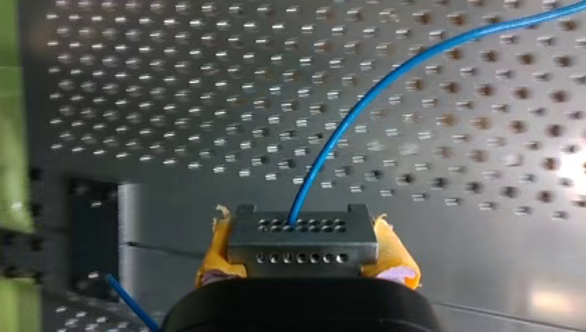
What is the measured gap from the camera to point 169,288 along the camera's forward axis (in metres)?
0.33

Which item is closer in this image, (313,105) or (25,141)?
(313,105)

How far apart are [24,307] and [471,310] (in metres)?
0.36

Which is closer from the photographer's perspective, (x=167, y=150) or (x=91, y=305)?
(x=167, y=150)

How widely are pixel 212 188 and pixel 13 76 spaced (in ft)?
0.62

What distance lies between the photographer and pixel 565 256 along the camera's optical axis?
252mm

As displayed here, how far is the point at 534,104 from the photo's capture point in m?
0.24

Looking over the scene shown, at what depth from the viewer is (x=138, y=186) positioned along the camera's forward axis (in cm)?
31.9

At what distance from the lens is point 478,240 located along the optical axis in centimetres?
26.3

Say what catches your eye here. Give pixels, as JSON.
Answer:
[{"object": "connector", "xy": [301, 253]}, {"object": "blue cable", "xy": [332, 141]}]

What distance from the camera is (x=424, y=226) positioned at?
0.27 m

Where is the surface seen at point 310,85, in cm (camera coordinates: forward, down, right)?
(27.6, -6.1, 1.0)

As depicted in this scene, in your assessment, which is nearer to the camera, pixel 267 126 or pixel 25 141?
pixel 267 126

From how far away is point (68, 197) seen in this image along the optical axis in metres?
0.33

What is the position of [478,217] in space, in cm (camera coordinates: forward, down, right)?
(26.2, 2.5, 11.5)

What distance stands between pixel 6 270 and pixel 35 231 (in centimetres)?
5.2

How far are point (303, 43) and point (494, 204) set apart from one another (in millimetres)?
158

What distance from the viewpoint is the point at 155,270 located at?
1.071ft
